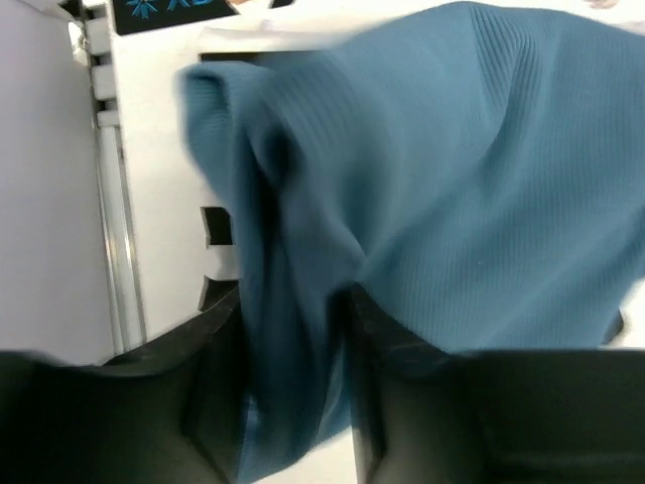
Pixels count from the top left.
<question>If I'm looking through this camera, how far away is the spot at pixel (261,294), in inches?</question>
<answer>Its depth is about 4.7 in.</answer>
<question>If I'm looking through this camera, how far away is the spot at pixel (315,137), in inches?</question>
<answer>Its depth is about 4.7 in.</answer>
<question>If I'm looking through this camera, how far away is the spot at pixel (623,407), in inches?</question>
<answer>Its depth is about 1.3 in.</answer>
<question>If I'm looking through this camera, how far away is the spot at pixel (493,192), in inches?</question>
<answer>Its depth is about 6.8 in.</answer>
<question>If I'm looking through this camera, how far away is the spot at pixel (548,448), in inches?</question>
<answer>Its depth is about 1.2 in.</answer>
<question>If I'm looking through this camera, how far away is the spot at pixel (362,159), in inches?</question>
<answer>Its depth is about 5.2 in.</answer>
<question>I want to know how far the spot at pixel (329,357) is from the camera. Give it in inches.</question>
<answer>That's 4.9 in.</answer>
